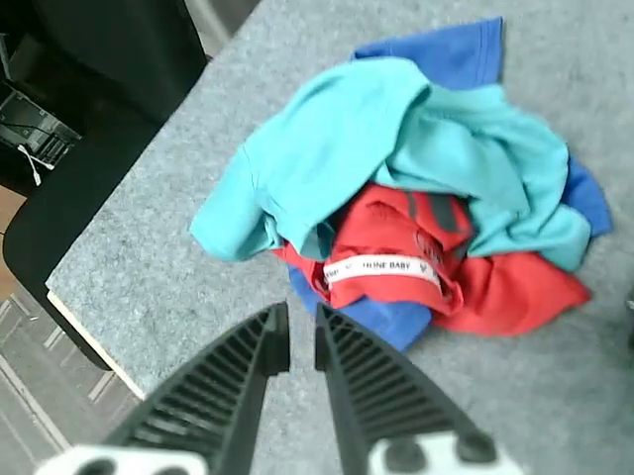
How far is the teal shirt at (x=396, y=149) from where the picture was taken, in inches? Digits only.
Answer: 9.6
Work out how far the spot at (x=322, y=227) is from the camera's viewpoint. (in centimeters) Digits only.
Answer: 25.8
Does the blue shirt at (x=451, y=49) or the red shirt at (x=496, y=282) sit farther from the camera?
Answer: blue shirt
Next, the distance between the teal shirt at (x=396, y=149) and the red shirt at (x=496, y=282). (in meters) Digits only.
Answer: 0.115
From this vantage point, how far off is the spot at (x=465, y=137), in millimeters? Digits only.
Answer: 259
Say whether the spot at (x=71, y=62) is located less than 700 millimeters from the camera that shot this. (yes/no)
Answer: No.
